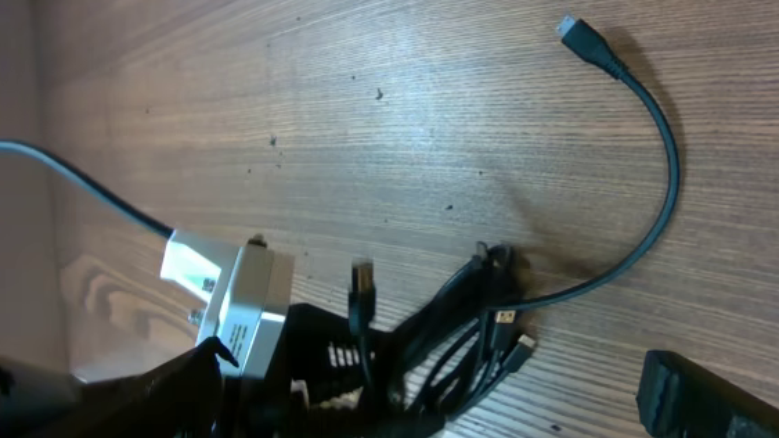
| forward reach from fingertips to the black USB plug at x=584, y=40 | 20 cm |
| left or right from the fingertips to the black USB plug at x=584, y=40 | right |
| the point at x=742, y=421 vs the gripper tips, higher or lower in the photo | lower |
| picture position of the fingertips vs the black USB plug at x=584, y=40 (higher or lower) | lower |
